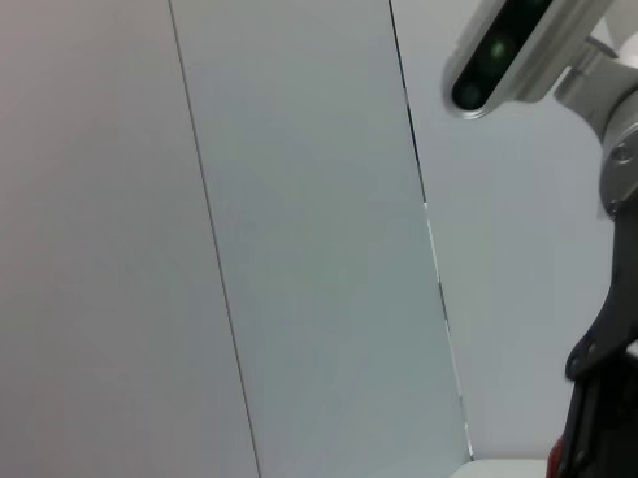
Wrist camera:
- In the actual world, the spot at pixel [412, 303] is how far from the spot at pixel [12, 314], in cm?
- 53.3 cm
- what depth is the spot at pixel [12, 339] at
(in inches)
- 18.6 in
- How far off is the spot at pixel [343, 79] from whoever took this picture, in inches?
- 33.6 in
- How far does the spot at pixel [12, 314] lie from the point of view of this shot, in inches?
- 18.7 in
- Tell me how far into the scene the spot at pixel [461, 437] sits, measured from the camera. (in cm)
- 97.6 cm
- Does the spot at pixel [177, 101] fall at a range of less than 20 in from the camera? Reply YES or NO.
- NO
